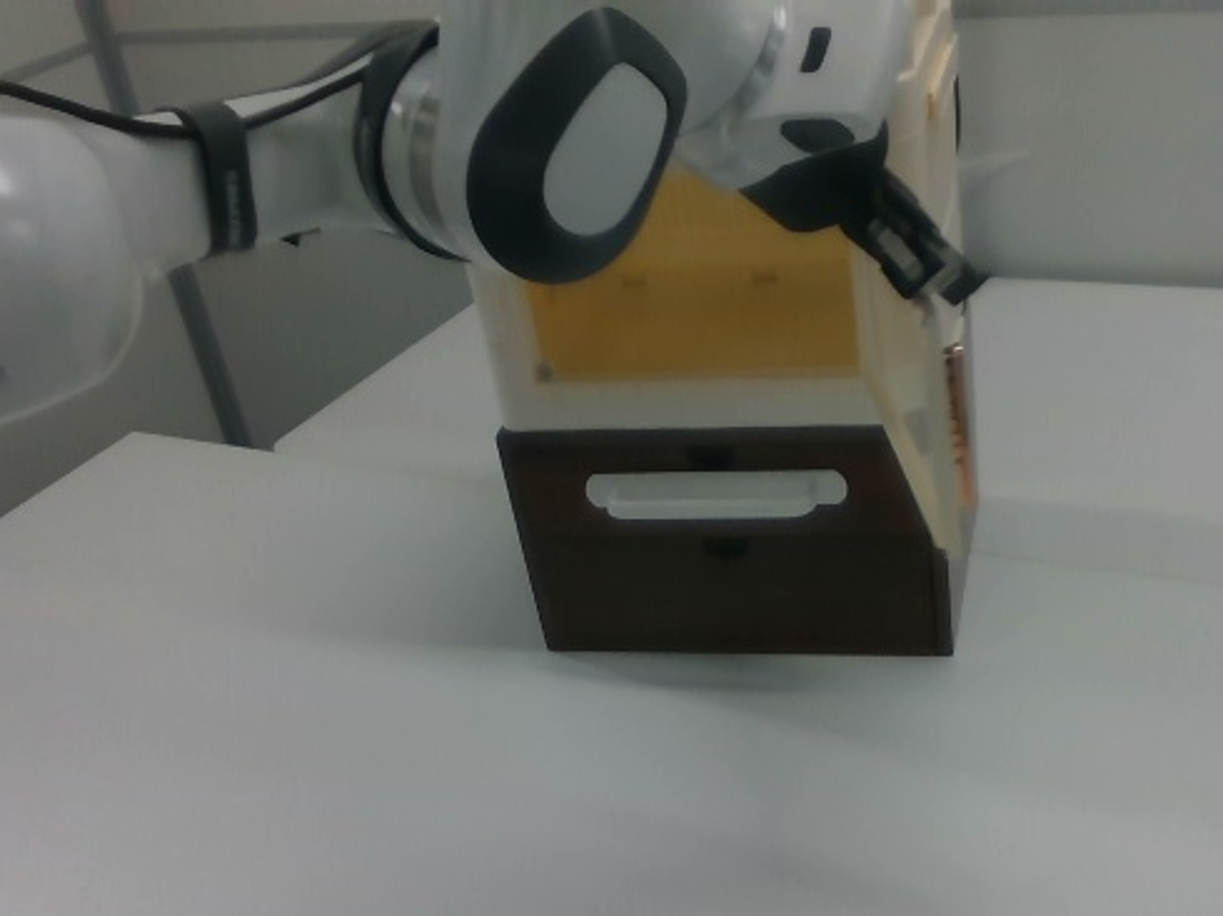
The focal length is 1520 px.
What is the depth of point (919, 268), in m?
0.759
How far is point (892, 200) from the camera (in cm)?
77.3
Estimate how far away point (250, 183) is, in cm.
65.9
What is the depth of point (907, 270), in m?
0.762
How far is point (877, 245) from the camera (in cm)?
76.2
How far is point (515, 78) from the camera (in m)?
0.608
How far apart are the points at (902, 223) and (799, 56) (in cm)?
11.0
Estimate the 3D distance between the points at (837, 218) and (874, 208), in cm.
2.0
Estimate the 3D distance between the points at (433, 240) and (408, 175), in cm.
3.4
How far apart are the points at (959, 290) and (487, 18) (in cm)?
33.4
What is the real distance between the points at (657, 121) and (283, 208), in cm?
17.6
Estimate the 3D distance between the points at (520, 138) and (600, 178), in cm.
3.7
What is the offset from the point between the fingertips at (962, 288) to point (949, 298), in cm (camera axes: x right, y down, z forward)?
-0.8, 0.7, -0.6
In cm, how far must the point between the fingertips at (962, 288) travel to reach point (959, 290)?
1.6
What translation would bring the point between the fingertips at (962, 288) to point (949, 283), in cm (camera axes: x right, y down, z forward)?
-1.1, 0.2, -2.5
